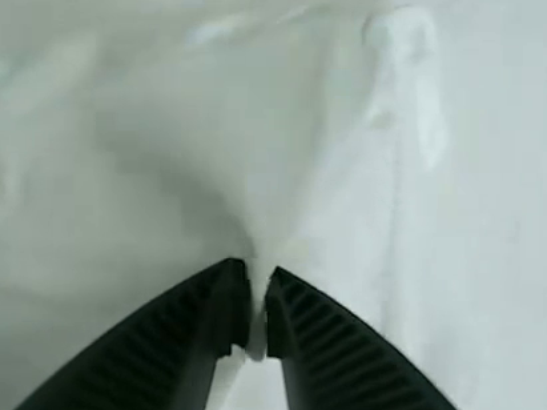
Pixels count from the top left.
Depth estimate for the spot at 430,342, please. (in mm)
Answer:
approximately 214 mm
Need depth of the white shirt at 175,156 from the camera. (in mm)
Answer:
approximately 157 mm
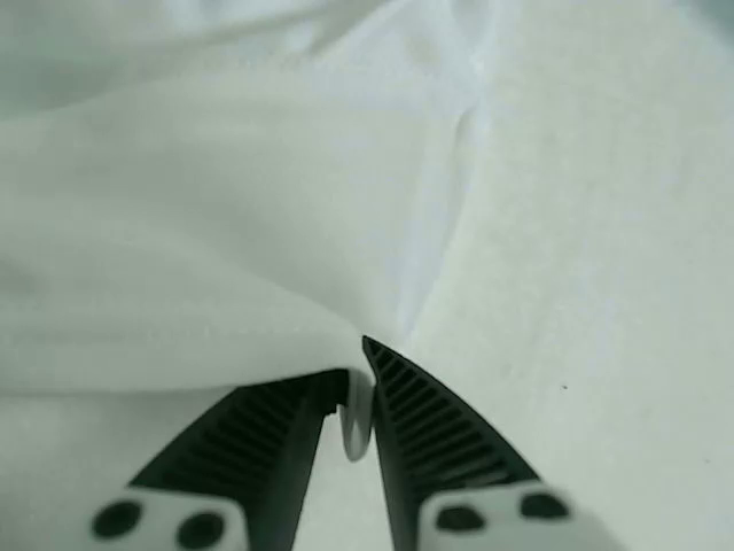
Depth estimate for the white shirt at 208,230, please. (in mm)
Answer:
approximately 130 mm
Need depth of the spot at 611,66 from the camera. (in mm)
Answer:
approximately 140 mm
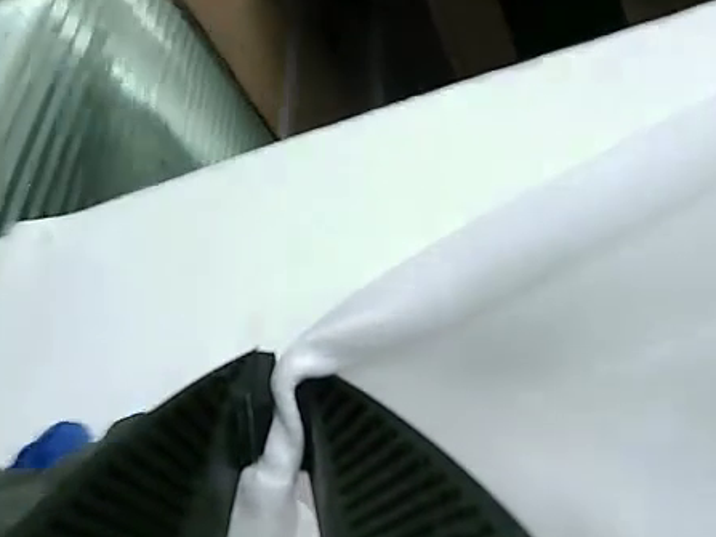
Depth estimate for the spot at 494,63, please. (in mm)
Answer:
approximately 1344 mm
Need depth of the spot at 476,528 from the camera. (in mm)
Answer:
approximately 90 mm
